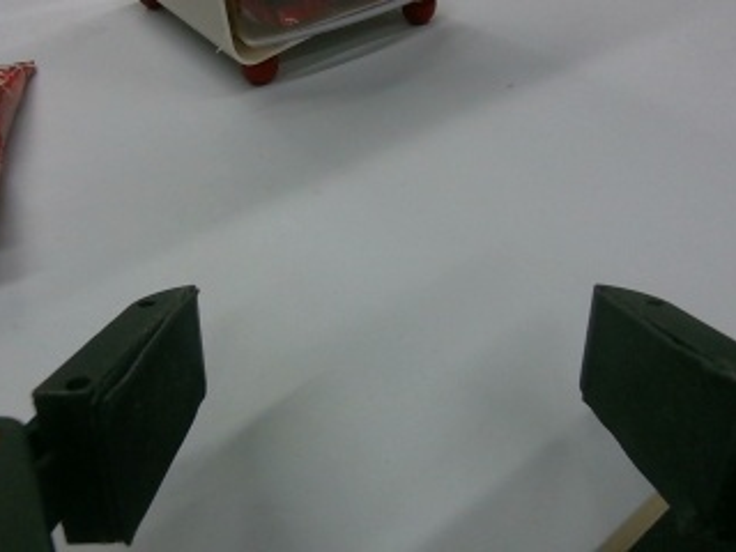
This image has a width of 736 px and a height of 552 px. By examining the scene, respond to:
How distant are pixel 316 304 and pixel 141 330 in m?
0.062

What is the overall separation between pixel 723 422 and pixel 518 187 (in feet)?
0.367

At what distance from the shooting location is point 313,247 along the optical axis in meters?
0.149

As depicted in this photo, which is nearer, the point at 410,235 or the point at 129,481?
the point at 129,481

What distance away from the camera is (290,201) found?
6.44 inches

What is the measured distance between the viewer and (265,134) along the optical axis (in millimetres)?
191

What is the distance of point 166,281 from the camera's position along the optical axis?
142 millimetres

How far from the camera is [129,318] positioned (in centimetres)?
7.9

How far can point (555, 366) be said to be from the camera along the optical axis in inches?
4.76

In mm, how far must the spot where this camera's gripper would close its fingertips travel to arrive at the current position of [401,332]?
16

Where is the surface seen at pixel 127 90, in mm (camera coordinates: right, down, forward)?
(-107, -82, 217)

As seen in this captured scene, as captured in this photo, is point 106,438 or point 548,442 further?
point 548,442

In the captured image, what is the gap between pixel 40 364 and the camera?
4.86 inches

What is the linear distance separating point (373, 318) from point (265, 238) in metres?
0.045

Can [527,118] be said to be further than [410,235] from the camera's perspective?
Yes

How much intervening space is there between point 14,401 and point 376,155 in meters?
0.131

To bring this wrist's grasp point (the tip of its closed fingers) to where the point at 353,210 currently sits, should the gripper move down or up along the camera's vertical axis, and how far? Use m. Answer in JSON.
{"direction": "up", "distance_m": 0.029}

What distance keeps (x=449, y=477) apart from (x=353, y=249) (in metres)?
0.070

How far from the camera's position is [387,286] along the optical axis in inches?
5.46

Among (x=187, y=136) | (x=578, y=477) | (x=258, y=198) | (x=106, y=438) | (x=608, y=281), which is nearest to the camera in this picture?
(x=106, y=438)

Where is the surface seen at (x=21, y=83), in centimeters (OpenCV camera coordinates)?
(-15.2, -8.4, 21.3)

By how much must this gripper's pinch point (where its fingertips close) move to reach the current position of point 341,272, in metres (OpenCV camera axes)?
(-0.014, -0.009, 0.029)

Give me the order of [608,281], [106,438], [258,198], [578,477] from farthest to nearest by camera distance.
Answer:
1. [258,198]
2. [608,281]
3. [578,477]
4. [106,438]

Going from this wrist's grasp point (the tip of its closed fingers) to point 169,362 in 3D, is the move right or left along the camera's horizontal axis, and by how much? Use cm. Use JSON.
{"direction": "left", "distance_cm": 3.9}

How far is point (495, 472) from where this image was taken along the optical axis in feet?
0.342

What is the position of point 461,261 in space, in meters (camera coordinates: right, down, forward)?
(0.027, -0.004, 0.144)
